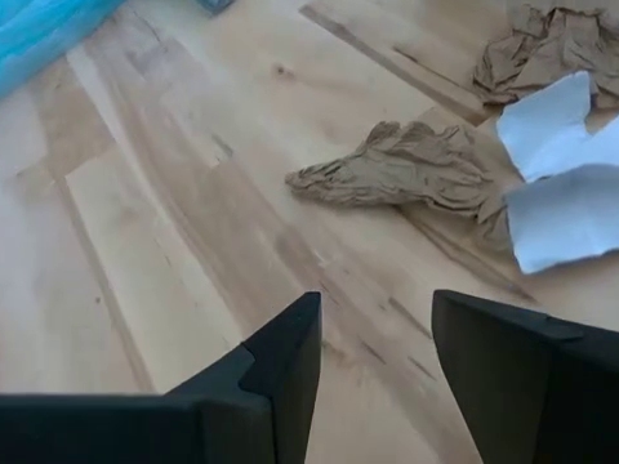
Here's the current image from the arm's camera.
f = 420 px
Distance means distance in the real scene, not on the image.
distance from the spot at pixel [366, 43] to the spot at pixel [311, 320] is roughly 272 millimeters
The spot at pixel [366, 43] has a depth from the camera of 304 millimeters.
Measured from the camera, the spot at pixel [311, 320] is 86 millimeters away.
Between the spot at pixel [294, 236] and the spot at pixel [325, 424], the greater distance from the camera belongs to the spot at pixel [294, 236].
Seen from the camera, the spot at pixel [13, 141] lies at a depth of 357 millimeters.
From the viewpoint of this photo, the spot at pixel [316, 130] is 271 millimeters away.
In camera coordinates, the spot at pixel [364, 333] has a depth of 194 millimeters.
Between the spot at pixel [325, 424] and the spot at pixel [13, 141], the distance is 344 millimeters.
